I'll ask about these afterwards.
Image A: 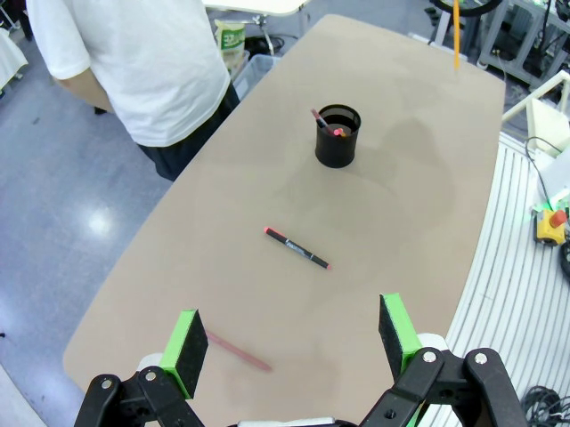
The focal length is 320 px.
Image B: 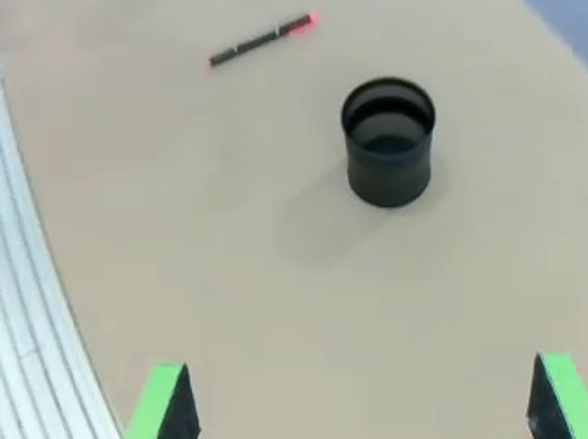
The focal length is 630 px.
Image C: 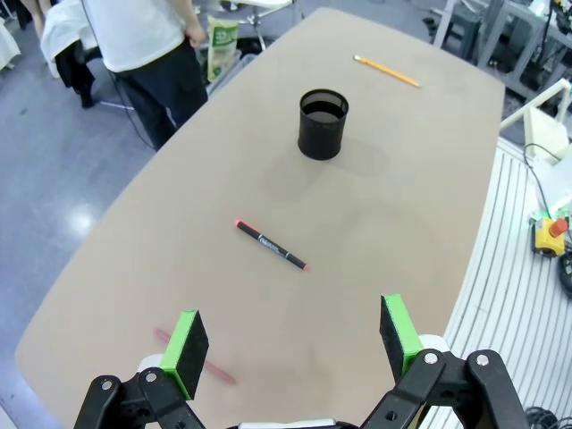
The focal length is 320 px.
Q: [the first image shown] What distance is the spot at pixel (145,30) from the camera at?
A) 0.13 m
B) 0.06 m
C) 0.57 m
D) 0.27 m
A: C) 0.57 m
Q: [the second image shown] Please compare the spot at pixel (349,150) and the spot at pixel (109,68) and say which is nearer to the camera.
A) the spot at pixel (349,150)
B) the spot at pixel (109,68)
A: A) the spot at pixel (349,150)
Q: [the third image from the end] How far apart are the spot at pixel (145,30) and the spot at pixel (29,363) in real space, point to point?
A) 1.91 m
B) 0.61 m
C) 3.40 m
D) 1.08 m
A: A) 1.91 m
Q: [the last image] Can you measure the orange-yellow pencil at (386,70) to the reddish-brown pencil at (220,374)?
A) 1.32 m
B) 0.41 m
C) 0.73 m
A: C) 0.73 m
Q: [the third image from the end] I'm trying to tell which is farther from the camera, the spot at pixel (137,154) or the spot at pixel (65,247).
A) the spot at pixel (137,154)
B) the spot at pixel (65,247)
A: A) the spot at pixel (137,154)
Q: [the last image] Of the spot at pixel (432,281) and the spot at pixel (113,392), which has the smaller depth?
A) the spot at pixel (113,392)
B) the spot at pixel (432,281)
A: A) the spot at pixel (113,392)
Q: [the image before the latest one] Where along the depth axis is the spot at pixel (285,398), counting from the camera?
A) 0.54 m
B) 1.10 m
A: A) 0.54 m
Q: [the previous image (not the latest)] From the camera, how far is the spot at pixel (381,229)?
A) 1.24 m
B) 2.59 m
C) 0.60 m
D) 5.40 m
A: C) 0.60 m
